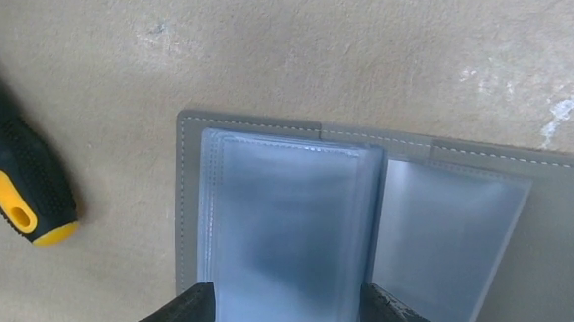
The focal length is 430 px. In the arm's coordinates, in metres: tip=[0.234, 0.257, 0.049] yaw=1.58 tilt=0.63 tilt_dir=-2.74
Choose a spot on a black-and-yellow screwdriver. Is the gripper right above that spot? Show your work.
Black-and-yellow screwdriver: pixel (16, 164)
Going straight down, the gripper lands at: (299, 278)
Error right in the picture ~ -0.117 m
Error up in the picture ~ 0.042 m
Picture right, in the arm's axes = (cos(yaw), sin(yaw)) = (cos(1.58), sin(1.58)) = (-0.009, 1.000)
Picture up, in the arm's axes = (-sin(yaw), cos(yaw)) = (-1.000, -0.009)
Move = error right * picture right + error up * picture up = -0.117 * (-0.009, 1.000) + 0.042 * (-1.000, -0.009) = (-0.041, -0.117) m
Goal = tip + move = (0.234, 0.257) + (-0.041, -0.117) = (0.193, 0.140) m
Length of the move = sqrt((-0.041)**2 + (-0.117)**2) = 0.124 m
Lined up (within 0.02 m)? 0.124 >= 0.02, so no
